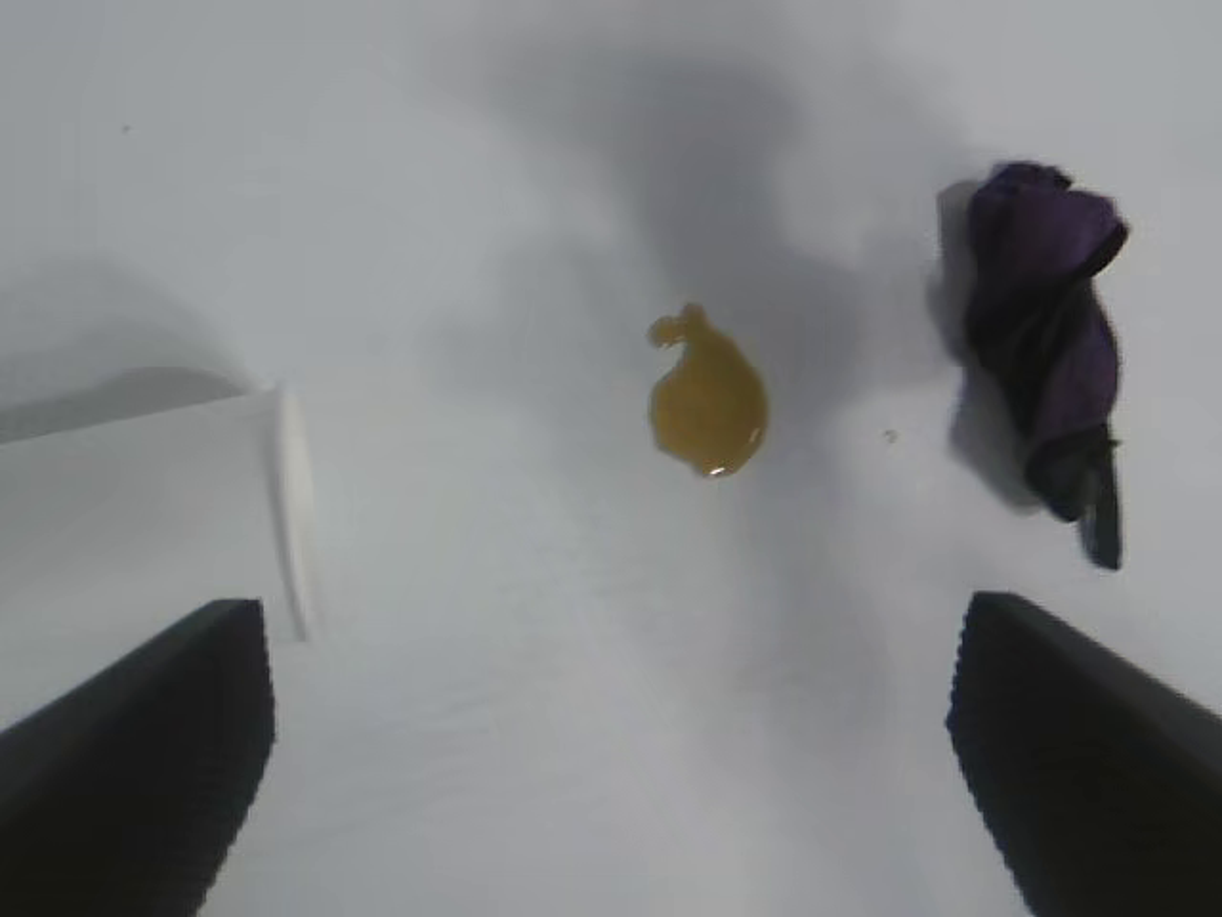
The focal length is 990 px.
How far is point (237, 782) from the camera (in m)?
0.113
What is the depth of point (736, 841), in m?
0.345
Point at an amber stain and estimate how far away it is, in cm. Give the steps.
Position in the image: (711, 402)
Opposite edges: (708, 319), (708, 474)
Apparent size = 474 − 319 = 155 px
Actual size ≈ 5.2 cm
Distance from the camera = focal length × actual size / apparent size = 990 × 5.2 / 155 = 33.2 cm
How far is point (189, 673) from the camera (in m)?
0.101
